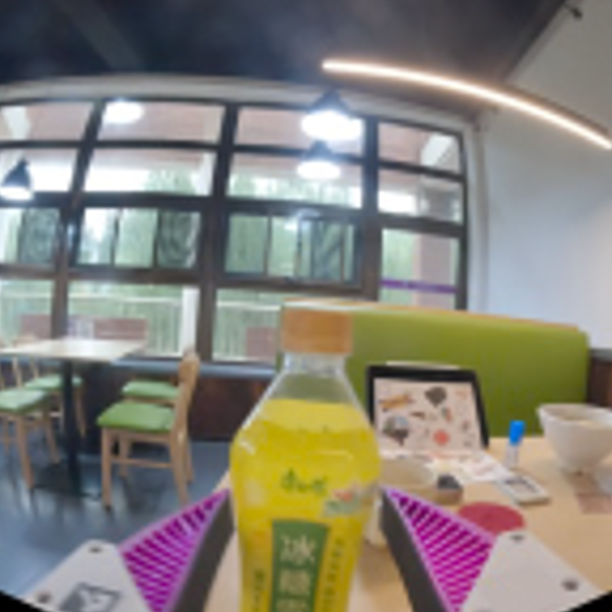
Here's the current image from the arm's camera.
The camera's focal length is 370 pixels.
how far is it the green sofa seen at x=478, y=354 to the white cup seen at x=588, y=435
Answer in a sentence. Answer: The green sofa seen at x=478, y=354 and the white cup seen at x=588, y=435 are 0.85 metres apart.
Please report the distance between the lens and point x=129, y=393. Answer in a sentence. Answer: Along the camera's viewing axis, point x=129, y=393 is 2.26 metres out.
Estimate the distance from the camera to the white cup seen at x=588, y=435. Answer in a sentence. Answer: The range from the camera to the white cup seen at x=588, y=435 is 0.42 metres.
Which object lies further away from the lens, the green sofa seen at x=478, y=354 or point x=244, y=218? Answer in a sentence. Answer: Of the green sofa seen at x=478, y=354 and point x=244, y=218, the more distant from the viewpoint is point x=244, y=218.
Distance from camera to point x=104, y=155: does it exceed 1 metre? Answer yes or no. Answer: yes
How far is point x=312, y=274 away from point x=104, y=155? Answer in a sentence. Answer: The straight-line distance between point x=312, y=274 and point x=104, y=155 is 2.27 metres.
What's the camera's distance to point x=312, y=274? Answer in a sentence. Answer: From where the picture was taken, point x=312, y=274 is about 3.24 metres away.
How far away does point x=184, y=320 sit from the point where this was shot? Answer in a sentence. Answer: The depth of point x=184, y=320 is 3.06 metres.
